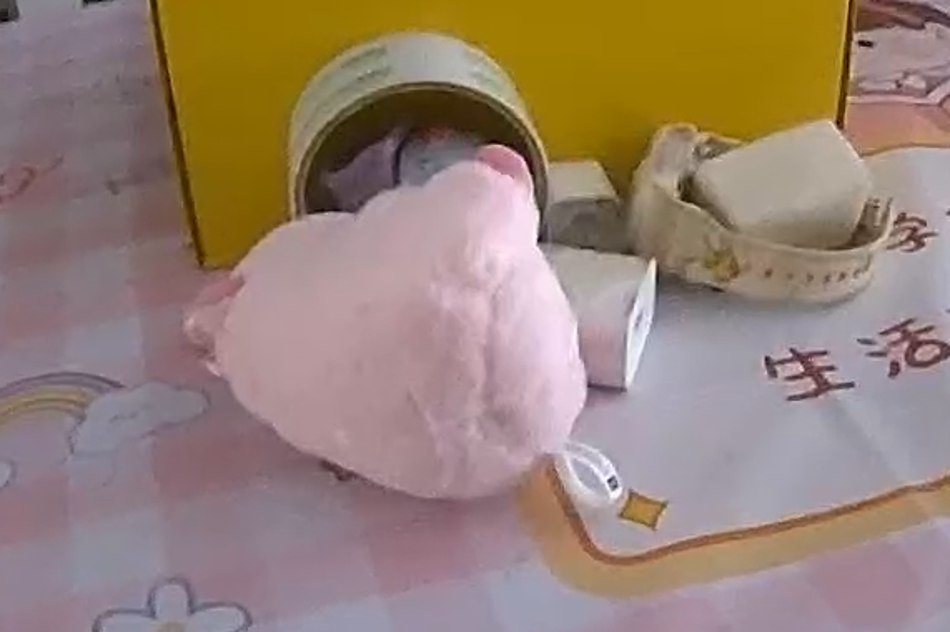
Input: To line the white charger up horizontally with the cream block near column 789, row 180 in the image, which way should it slide, right or left?
Output: Right.
Input: If the pink plush toy and the cream block near column 789, row 180 swapped places, which way would the cream block near column 789, row 180 have to move across the image, left or right?
Output: Left.
Input: Shifting the white charger which way, left or right in the camera view, would widen the horizontal gap between it and the pink plush toy?
Output: Right.
